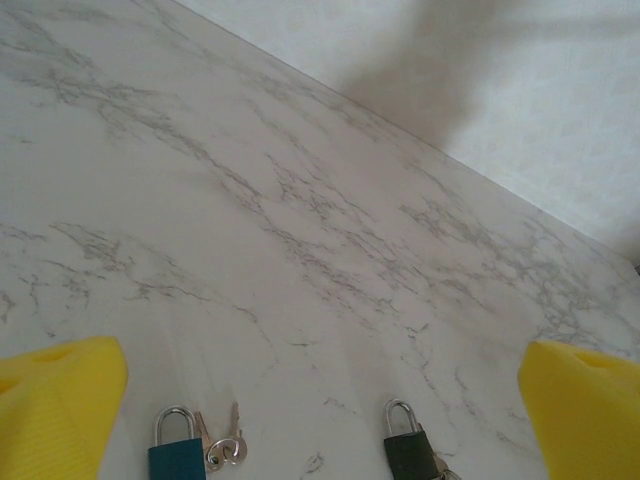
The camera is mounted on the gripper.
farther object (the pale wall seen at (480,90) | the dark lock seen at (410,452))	The pale wall.
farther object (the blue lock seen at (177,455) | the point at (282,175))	The point at (282,175).
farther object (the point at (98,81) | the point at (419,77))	The point at (419,77).
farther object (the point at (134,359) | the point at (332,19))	The point at (332,19).
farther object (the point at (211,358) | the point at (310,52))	The point at (310,52).
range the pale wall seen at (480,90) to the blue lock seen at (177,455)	50.7 cm.
